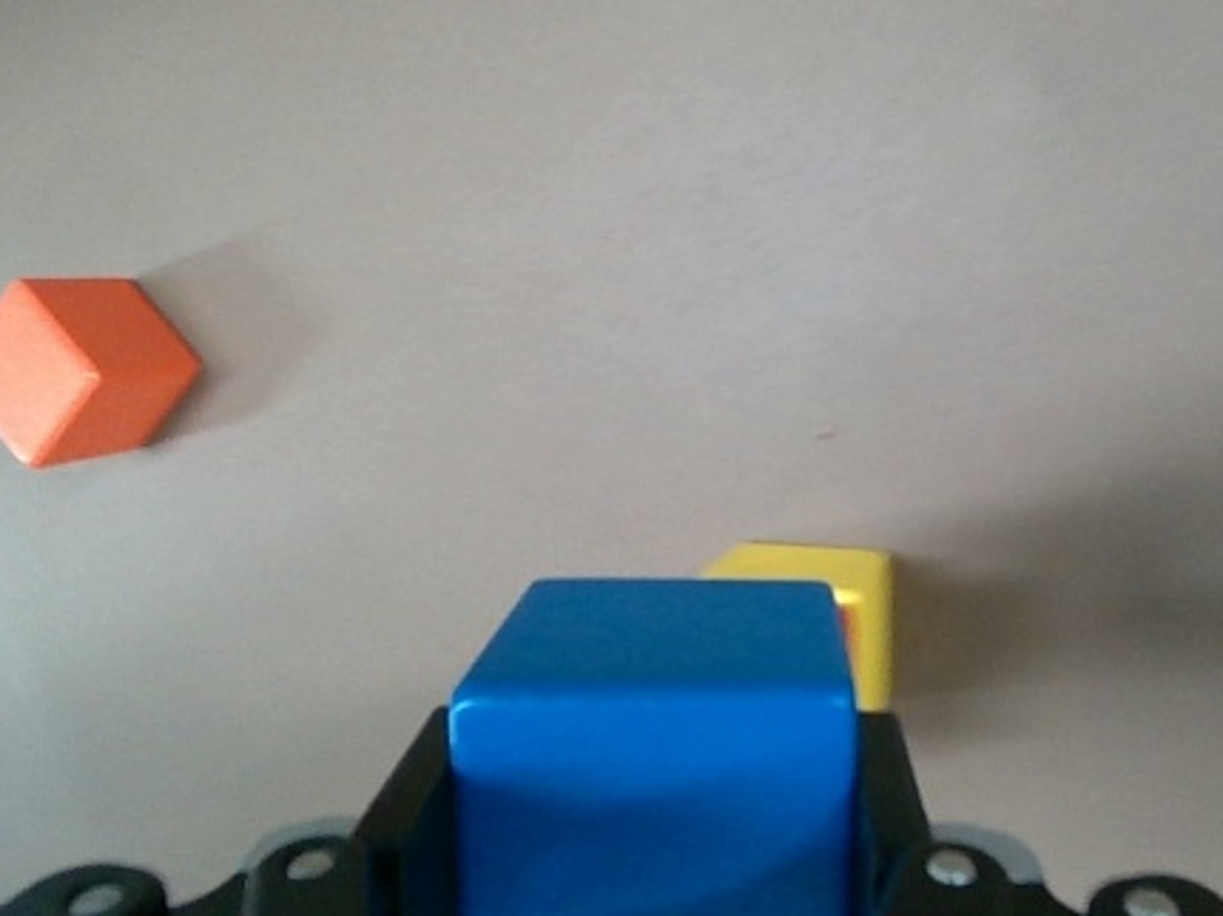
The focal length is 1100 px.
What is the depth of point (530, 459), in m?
0.385
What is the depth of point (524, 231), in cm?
37.8
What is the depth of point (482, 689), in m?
0.142
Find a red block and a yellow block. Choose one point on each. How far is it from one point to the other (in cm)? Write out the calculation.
Red block: at (75, 368), depth: about 38.2 cm
Yellow block: at (860, 578), depth: about 32.6 cm
Difference in the image plane: about 27.5 cm
Depth difference = 38.2 - 32.6 = 5.6 cm
Total distance = sqrt(difference in the image plane^2 + depth difference^2) = sqrt(27.5^2 + 5.6^2) = 28.1 cm
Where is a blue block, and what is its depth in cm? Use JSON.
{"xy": [652, 729], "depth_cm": 13.9}
